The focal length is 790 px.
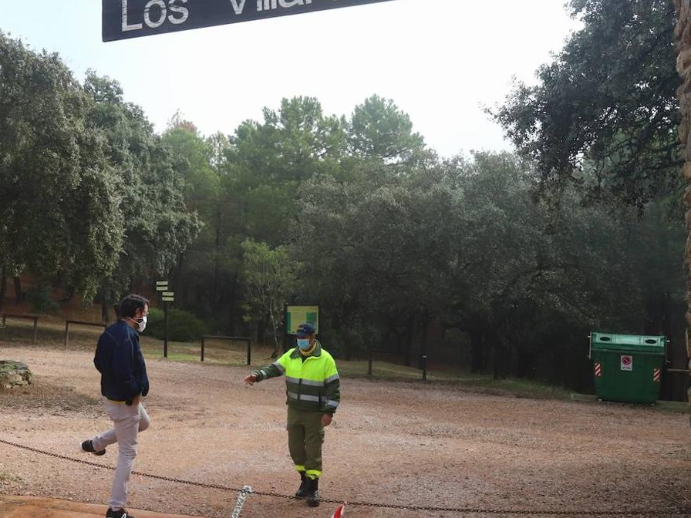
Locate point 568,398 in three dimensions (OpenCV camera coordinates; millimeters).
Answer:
(5771, 3598, 20991)

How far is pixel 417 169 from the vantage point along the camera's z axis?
28660 mm

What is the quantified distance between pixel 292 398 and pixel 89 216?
44.8ft

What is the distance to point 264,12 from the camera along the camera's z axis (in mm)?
5960

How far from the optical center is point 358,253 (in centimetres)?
2499

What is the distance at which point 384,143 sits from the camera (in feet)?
163

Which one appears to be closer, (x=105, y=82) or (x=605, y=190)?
(x=605, y=190)

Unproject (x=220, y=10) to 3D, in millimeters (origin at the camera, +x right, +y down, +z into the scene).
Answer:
(-967, -1933, 6069)

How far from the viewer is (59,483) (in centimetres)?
782

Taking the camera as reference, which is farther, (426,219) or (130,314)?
(426,219)

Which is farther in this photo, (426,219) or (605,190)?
(426,219)

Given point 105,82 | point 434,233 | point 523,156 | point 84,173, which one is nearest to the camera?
point 523,156

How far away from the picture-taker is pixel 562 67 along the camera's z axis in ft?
33.1

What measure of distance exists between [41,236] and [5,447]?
10604 mm

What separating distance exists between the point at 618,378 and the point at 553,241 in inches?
224

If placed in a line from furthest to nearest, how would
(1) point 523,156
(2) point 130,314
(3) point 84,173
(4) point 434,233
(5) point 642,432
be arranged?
(4) point 434,233
(3) point 84,173
(5) point 642,432
(1) point 523,156
(2) point 130,314

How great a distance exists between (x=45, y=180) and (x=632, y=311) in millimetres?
19281

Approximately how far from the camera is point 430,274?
23.8m

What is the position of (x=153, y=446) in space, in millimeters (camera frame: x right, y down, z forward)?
(-2566, 2501, 10534)

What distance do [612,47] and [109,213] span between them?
1404cm

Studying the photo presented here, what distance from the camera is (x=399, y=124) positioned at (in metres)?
50.4

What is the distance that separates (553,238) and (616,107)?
15.1 metres

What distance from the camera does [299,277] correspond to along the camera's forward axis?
2816cm
